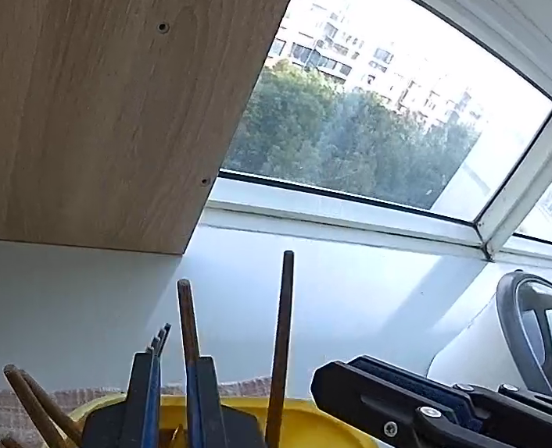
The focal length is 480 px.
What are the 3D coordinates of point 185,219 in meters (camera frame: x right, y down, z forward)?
(-0.083, -0.004, 0.439)

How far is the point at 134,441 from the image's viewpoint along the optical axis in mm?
80

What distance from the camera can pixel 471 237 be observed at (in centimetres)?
84.7

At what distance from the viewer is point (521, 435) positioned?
146mm

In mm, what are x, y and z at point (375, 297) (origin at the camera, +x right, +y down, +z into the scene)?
(122, 87, 572)

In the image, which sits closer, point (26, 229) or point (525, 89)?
point (26, 229)

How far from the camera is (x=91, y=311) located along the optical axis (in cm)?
35.9

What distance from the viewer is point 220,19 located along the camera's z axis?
33.6 cm

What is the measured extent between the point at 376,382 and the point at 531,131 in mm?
780

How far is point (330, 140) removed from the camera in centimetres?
60.1

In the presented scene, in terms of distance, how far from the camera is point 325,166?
0.628m

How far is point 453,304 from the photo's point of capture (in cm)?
65.8

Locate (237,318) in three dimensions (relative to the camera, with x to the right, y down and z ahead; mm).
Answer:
(-34, 85, 433)

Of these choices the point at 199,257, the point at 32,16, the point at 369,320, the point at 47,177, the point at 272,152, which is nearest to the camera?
the point at 32,16

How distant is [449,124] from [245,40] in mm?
423

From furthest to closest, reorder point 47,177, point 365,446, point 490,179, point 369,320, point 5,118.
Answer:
point 490,179, point 369,320, point 47,177, point 5,118, point 365,446

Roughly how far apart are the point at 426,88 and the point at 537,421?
0.536 meters

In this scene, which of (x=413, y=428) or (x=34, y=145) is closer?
(x=413, y=428)

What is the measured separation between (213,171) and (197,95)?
0.250 feet

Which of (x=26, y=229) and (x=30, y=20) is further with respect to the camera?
(x=26, y=229)

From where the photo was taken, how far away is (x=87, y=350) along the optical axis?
12.90 inches

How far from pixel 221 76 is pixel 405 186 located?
1.411ft

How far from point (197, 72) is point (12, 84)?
139 millimetres
